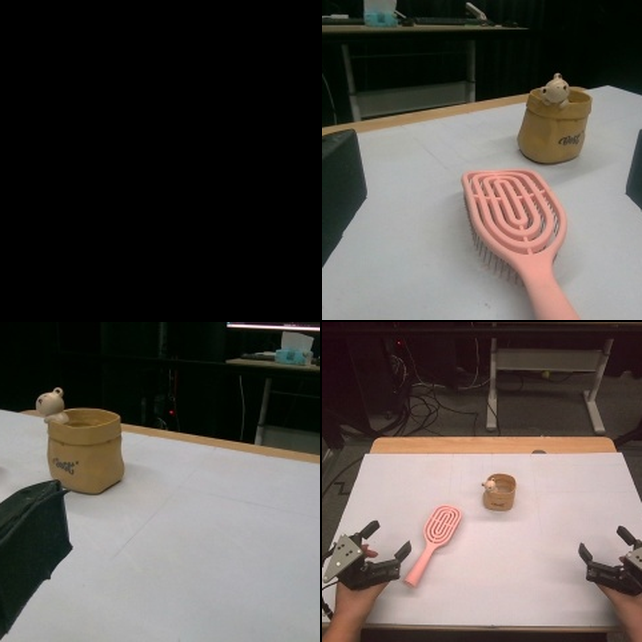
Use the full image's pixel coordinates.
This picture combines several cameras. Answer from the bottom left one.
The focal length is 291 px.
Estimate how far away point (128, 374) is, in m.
1.61
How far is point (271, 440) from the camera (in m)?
1.75
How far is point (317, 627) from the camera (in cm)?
18.1
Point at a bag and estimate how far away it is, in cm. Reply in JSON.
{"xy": [85, 449], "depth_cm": 29.2}
